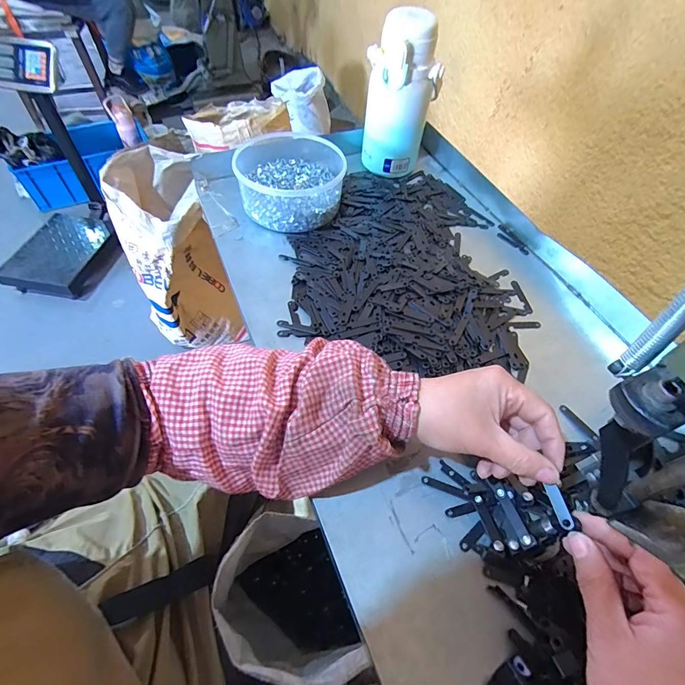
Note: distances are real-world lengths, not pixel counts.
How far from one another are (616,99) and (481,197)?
0.808 m

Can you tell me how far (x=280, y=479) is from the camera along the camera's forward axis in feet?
0.968

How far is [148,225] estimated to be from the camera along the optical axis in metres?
0.959

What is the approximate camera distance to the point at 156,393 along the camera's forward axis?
29.5 cm

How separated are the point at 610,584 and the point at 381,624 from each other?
0.502 feet

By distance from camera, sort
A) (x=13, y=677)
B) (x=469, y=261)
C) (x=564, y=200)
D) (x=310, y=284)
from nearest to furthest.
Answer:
(x=13, y=677) < (x=310, y=284) < (x=469, y=261) < (x=564, y=200)

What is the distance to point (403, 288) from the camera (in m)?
0.444

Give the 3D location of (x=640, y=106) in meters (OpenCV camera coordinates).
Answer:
(0.768, -0.609, 0.970)

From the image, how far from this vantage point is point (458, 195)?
0.600 meters

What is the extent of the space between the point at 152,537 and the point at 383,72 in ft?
2.174

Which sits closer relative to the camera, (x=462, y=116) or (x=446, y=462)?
(x=446, y=462)

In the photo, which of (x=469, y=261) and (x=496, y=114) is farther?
(x=496, y=114)

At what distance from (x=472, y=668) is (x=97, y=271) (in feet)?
5.757

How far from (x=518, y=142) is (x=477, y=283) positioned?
1.202 m

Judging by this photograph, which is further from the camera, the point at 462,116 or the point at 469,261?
the point at 462,116

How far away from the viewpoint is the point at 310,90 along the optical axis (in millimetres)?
2021

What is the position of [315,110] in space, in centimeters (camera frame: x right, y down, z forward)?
(-14.8, -128.3, 207.7)

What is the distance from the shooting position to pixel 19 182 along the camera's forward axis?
5.430ft

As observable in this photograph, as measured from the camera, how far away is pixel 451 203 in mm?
583

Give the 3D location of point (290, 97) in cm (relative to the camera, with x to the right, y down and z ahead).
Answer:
(-27.5, -128.7, 197.5)

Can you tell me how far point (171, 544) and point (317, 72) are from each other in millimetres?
2233

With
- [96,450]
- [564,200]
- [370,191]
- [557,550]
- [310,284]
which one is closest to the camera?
[96,450]

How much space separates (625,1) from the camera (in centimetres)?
96.1
